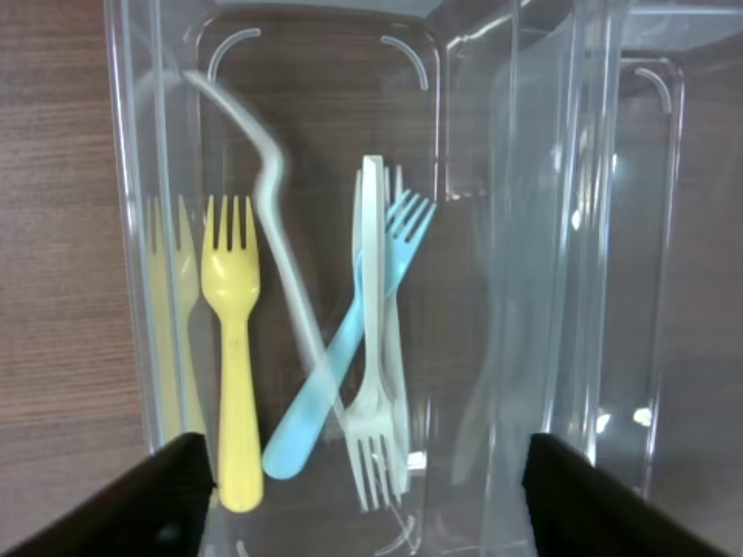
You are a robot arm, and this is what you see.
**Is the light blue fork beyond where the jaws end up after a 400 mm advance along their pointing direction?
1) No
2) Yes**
1

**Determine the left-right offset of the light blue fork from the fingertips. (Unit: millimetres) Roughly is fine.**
right: 18 mm

